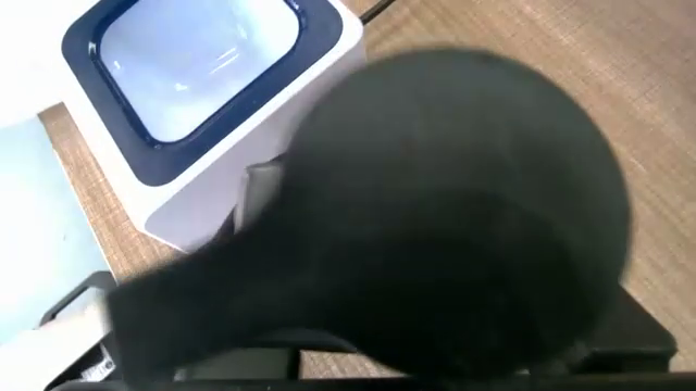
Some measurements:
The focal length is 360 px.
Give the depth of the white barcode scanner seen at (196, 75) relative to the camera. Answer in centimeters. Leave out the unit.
13.9
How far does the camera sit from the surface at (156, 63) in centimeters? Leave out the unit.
13.9
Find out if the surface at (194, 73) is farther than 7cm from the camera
Yes
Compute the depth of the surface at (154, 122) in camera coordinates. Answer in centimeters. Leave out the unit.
13.2
